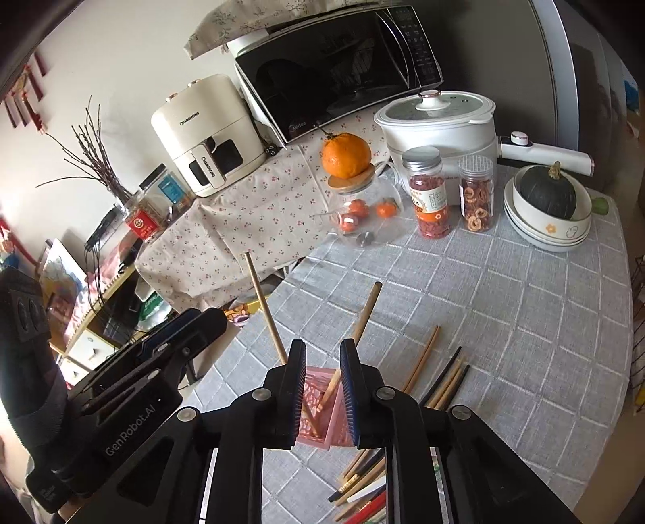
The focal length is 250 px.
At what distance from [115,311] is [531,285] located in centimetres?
119.1

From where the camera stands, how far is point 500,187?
1.235 feet

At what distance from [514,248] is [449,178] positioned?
0.15 meters

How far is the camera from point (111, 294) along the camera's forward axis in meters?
0.62

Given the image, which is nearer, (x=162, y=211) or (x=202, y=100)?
(x=202, y=100)

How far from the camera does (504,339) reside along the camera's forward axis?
243 millimetres

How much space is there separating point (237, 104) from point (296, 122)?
0.18 metres

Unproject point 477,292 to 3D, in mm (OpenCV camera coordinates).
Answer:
(212, 12, 297)

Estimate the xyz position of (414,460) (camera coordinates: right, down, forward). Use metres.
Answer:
(0.023, 0.046, 0.049)

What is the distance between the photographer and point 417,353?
0.29 m

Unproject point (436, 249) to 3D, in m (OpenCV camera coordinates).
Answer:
(0.182, -0.055, 0.369)

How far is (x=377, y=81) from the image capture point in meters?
0.42

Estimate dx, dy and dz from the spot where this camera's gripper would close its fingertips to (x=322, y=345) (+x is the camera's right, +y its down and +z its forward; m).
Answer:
(-0.003, 0.053, 0.226)

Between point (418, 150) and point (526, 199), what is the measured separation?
0.18 metres

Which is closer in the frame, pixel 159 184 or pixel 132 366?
pixel 132 366

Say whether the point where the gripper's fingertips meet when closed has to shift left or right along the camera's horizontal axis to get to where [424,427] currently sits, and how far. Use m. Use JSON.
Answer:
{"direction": "right", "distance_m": 0.029}

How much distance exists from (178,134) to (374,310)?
571 mm

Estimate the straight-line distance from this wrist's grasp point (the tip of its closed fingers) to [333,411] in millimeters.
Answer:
99

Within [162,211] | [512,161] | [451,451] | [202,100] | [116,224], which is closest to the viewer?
[451,451]

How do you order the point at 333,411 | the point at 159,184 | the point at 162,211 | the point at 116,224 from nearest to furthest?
the point at 333,411, the point at 159,184, the point at 162,211, the point at 116,224

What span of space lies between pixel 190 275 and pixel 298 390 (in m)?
0.70

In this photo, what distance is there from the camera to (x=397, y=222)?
445mm

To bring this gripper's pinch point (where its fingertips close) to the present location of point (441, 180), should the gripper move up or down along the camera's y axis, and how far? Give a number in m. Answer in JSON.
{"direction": "up", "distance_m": 0.184}

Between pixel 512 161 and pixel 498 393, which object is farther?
pixel 512 161

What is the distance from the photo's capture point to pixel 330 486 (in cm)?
22.6

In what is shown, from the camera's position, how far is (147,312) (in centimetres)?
71.0

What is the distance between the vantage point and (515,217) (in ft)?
0.94
